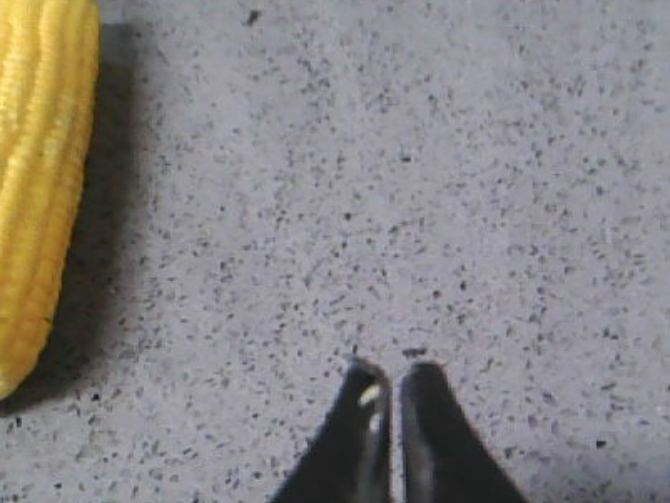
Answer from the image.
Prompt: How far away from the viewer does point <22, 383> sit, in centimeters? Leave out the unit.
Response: 23.6

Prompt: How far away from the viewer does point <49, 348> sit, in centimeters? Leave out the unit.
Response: 24.1

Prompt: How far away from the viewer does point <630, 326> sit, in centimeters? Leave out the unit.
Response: 20.4

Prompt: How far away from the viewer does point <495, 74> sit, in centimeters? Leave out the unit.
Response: 26.5

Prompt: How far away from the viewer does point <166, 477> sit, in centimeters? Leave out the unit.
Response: 21.0

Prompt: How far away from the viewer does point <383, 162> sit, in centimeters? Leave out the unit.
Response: 25.4

